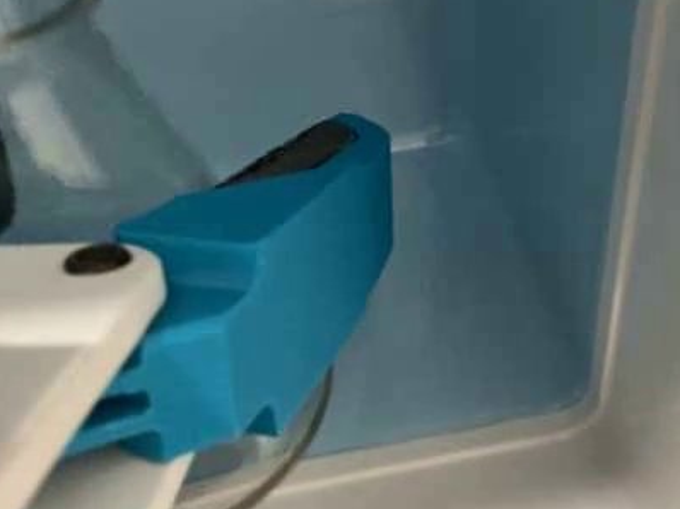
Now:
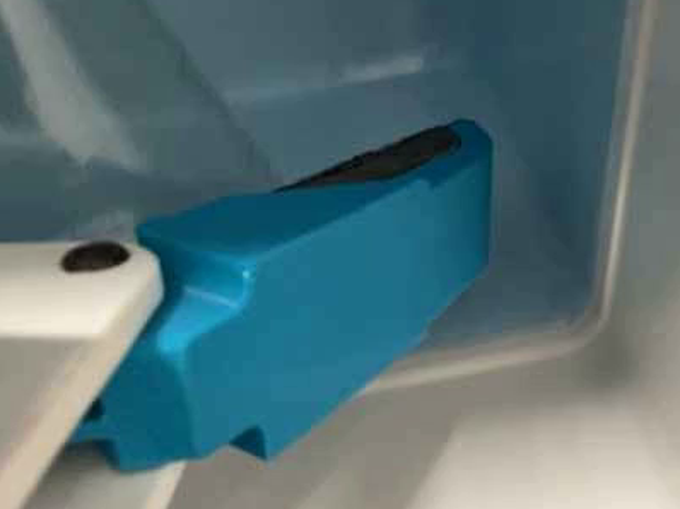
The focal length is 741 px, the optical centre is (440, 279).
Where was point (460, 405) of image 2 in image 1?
[462, 492]
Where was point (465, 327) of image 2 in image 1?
[467, 411]
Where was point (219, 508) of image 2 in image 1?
out of view
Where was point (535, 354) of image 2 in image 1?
[535, 439]
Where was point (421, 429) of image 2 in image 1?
out of view
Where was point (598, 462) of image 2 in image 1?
out of view
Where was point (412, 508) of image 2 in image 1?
out of view
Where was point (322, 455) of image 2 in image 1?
out of view
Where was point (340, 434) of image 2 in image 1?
out of view
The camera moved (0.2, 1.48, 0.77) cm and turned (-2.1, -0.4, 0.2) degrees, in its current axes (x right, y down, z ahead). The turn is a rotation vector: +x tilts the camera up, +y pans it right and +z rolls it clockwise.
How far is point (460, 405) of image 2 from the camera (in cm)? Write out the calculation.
In image 1: (462, 492)
Lens distortion: small
With the camera's turn undone = (462, 492) rotated by (2.1, 0.4, -0.2) degrees = (468, 463)
Disparity in y = 463 - 405 = 58 px
Pixels from centre = 463 - 279 = 184 px
Depth = (focal length * move down - pixels from centre * move ahead) / disparity = (741 * 1.48 - 184 * 0.77) / 58 = (1096.68 - 141.68) / 58 = 955 / 58 = 16.5 cm
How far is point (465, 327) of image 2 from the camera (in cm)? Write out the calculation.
In image 1: (467, 411)
Lens distortion: small
With the camera's turn undone = (467, 411) rotated by (2.1, 0.4, -0.2) degrees = (472, 383)
Disparity in y = 383 - 327 = 56 px
Pixels from centre = 383 - 279 = 104 px
Depth = (focal length * move down - pixels from centre * move ahead) / disparity = (741 * 1.48 - 104 * 0.77) / 56 = (1096.68 - 80.08) / 56 = 1016.6 / 56 = 18.2 cm
